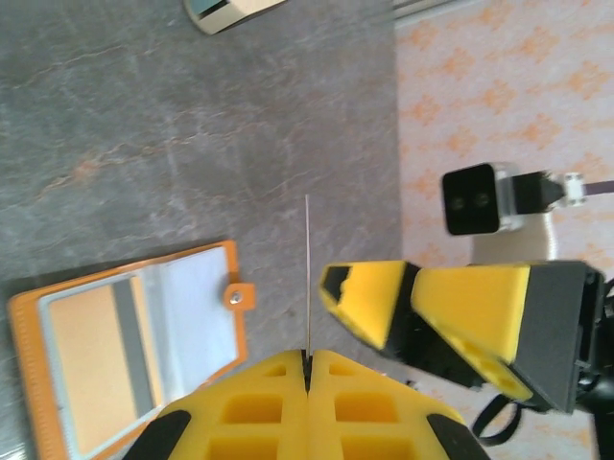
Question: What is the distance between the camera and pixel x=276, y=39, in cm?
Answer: 37.4cm

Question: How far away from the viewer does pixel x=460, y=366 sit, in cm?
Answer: 20.2cm

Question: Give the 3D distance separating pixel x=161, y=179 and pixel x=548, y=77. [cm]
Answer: 64.0cm

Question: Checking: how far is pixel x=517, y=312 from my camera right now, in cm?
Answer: 13.1cm

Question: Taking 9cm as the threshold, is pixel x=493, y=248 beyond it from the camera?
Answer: yes

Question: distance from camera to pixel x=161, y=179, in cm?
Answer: 25.9cm

